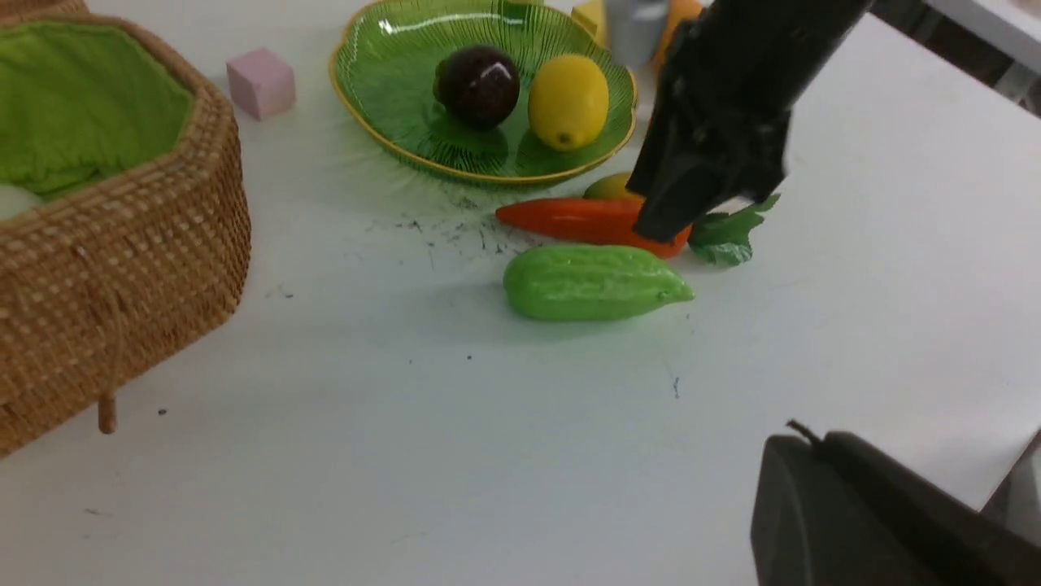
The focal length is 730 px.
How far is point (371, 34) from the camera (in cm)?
60.8
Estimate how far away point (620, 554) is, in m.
0.41
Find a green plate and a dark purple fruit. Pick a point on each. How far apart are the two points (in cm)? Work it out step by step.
Green plate: at (358, 90), depth ≈ 58.1 cm
Dark purple fruit: at (480, 75), depth ≈ 55.4 cm
Offset in the image plane ≈ 9.8 cm
Depth offset = 58.1 - 55.4 = 2.7 cm
Straight-line distance = sqrt(offset in the image plane^2 + depth offset^2) = sqrt(9.8^2 + 2.7^2) = 10.2 cm
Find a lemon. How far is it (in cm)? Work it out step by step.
Pixel: (568, 100)
Edges: (565, 152), (573, 53)
Size in the image = sqrt((573 - 565)^2 + (152 - 53)^2) = 99 px
Real size ≈ 7.6 cm
Distance = focal length * real size / size in the image = 730 * 7.6 / 99 = 56.0 cm
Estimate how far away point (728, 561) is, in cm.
41.5
